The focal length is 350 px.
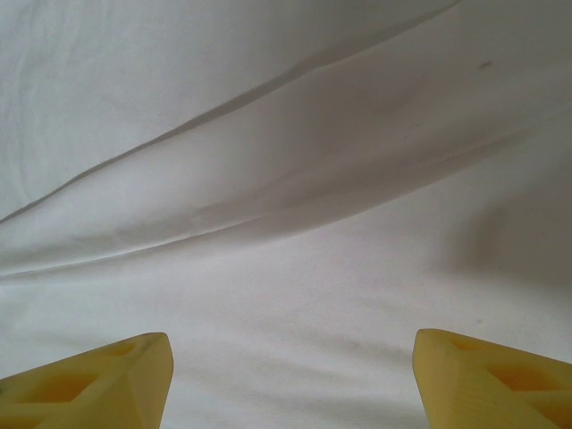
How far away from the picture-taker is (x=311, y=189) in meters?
0.127

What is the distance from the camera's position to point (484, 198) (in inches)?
4.14

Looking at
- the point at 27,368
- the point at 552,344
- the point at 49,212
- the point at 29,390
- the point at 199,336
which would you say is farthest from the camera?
the point at 27,368

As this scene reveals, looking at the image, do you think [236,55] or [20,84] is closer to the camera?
[236,55]

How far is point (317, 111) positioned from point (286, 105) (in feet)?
0.039

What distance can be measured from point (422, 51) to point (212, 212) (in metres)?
0.097

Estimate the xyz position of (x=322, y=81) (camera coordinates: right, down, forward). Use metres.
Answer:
(0.011, -0.044, 0.116)

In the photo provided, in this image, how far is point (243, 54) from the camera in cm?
12.4

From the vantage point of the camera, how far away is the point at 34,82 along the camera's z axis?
0.170m

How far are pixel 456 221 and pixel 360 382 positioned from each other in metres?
0.075

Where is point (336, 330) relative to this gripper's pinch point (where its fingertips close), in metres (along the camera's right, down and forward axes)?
(0.018, 0.010, 0.043)

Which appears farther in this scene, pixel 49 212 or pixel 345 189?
pixel 49 212

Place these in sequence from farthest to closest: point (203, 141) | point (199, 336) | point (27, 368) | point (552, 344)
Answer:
point (27, 368), point (199, 336), point (203, 141), point (552, 344)

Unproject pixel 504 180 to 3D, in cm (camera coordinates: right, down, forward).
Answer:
(6.4, -1.0, 10.2)

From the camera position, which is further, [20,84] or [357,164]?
[20,84]

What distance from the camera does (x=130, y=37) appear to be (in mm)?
142

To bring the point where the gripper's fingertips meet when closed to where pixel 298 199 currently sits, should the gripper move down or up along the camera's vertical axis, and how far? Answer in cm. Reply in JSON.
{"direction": "up", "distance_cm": 4.1}

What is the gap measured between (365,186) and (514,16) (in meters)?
0.061

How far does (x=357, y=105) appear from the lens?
113 mm

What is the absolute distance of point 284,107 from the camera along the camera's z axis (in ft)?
0.404

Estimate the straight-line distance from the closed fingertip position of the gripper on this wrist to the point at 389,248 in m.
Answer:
0.049

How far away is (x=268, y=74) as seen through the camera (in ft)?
0.403

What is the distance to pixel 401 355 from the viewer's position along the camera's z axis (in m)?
0.128

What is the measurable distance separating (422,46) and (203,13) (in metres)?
0.079

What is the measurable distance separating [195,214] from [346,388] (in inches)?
3.76

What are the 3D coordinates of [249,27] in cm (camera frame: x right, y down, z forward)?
(-1.4, -6.5, 12.1)

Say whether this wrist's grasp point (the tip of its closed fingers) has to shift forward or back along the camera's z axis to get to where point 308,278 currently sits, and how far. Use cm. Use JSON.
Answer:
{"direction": "forward", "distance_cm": 4.2}
